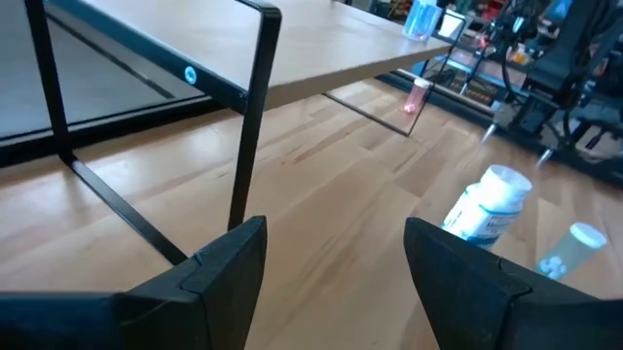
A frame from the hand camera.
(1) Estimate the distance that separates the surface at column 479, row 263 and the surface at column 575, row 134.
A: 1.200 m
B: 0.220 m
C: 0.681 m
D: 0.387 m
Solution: C: 0.681 m
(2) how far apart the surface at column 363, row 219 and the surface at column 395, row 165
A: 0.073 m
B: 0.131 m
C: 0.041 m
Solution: B: 0.131 m
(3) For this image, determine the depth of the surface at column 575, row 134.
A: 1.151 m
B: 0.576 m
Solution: B: 0.576 m
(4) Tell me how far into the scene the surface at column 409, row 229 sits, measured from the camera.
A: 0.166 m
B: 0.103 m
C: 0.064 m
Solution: B: 0.103 m
